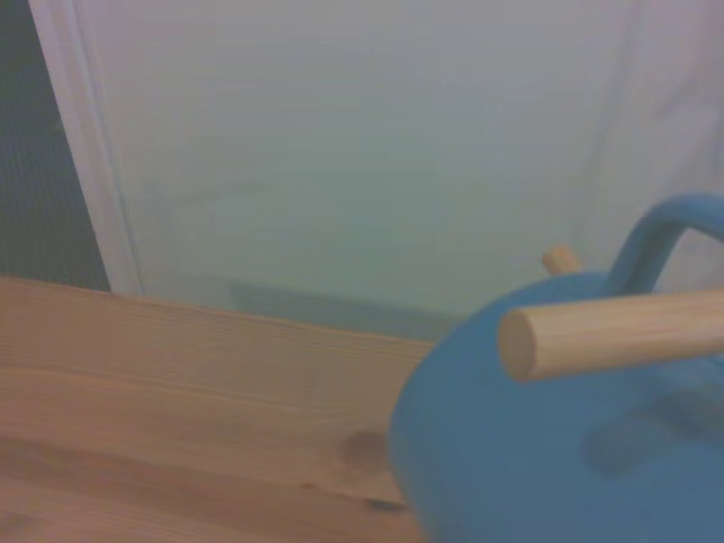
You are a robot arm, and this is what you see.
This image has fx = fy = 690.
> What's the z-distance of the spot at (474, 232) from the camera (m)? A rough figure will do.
0.80 meters
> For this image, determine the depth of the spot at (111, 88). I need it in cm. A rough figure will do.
74 centimeters
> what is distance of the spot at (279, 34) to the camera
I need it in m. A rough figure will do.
0.67 meters
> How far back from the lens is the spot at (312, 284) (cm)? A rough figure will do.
90 centimeters
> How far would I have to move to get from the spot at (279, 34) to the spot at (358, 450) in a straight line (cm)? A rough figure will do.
42 centimeters
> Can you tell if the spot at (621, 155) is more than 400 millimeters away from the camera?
yes
